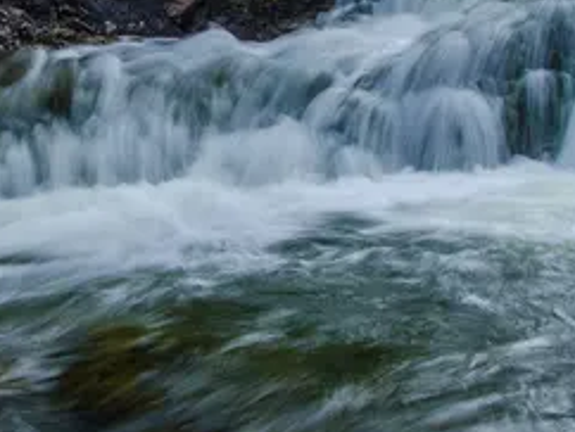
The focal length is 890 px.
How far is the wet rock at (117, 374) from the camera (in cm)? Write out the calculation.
Edge pixels: (56, 392), (159, 392)
Actual span ~ 29.0 cm
Span in pixels = 159 - 56 = 103 px
Distance = focal length * actual span / span in pixels = 890 * 29.0 / 103 = 250.6 cm
